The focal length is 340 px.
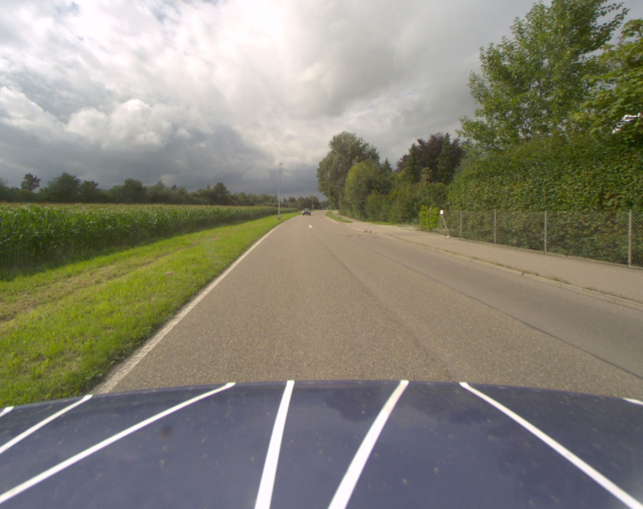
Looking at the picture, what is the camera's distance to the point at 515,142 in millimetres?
13515

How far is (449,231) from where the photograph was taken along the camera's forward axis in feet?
53.7

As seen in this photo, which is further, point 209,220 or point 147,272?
point 209,220

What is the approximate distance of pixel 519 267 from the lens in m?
8.63

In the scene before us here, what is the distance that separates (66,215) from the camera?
12000 mm

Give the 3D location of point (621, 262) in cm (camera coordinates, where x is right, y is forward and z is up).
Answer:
(723, 902, -12)

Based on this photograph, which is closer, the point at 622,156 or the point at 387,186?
the point at 622,156

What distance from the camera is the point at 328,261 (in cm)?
1058

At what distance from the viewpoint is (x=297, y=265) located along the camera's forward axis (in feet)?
31.9

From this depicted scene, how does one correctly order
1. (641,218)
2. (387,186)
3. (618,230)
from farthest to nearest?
(387,186)
(618,230)
(641,218)

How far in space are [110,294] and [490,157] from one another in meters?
13.6

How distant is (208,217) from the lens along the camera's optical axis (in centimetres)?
3058

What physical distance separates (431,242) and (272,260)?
287 inches

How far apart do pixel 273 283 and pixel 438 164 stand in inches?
1900

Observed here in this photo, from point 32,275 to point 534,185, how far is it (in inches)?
607

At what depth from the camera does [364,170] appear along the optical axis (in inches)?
2131

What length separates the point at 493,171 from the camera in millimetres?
12795

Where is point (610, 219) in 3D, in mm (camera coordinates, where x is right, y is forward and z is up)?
(6902, 8796, 901)

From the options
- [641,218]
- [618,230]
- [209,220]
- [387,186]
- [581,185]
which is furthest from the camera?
[387,186]

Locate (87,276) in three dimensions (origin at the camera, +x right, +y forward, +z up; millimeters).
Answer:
(-6507, 8894, -612)

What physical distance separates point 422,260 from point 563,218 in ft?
13.2

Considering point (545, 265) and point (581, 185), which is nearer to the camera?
point (545, 265)

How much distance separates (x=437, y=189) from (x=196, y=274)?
28881mm
